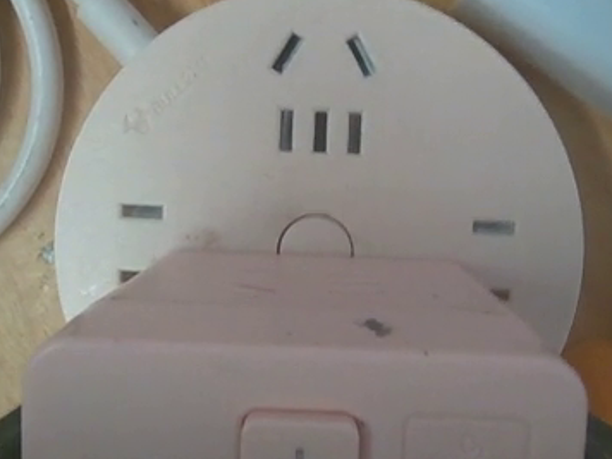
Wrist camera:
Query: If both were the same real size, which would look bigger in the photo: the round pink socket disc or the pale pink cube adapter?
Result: the pale pink cube adapter
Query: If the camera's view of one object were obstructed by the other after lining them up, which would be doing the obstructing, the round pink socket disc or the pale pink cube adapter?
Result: the pale pink cube adapter
